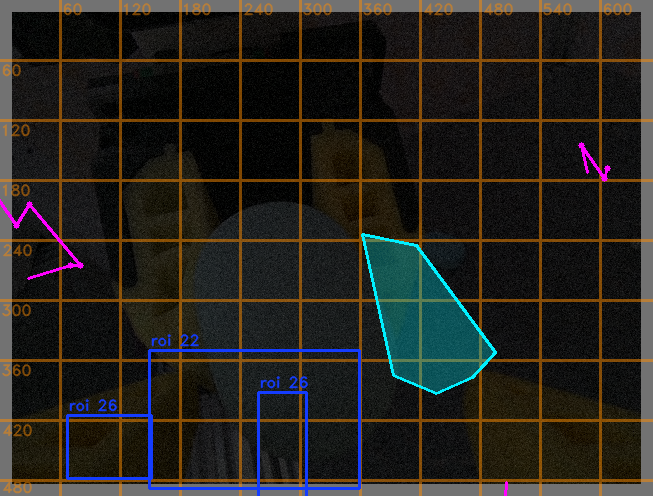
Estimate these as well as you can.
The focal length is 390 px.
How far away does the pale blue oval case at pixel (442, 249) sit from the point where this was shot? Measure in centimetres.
48.6cm
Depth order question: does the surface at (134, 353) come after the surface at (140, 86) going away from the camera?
Yep
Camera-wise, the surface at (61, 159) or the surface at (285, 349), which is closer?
The surface at (285, 349)
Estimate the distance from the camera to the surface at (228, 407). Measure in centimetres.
7.9cm
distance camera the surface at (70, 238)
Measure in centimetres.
37.2cm
